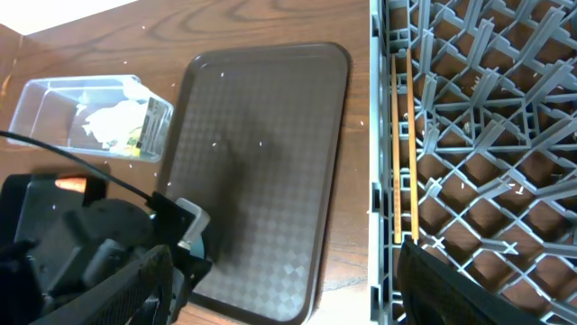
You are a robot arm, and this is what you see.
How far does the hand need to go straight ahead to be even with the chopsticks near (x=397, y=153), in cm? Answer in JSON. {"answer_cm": 25}
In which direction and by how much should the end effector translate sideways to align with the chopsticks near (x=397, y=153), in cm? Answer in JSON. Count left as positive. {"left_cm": -13}
